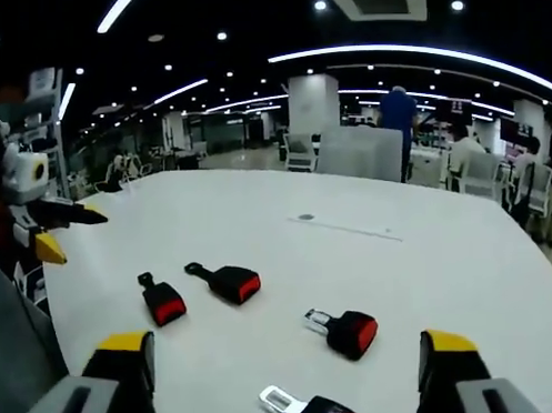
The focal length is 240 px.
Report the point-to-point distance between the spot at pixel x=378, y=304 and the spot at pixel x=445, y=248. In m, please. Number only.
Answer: 0.267
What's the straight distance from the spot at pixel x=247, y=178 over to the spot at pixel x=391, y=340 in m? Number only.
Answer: 1.054
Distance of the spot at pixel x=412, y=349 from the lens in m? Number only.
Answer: 0.199
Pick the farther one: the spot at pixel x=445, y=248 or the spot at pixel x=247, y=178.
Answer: spot at pixel x=247, y=178
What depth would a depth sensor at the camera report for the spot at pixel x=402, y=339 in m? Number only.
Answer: 0.217
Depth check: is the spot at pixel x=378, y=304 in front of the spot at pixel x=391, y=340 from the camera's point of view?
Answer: No.
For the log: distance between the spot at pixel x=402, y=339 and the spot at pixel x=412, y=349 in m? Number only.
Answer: 0.020
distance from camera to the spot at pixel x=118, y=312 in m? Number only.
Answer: 0.275
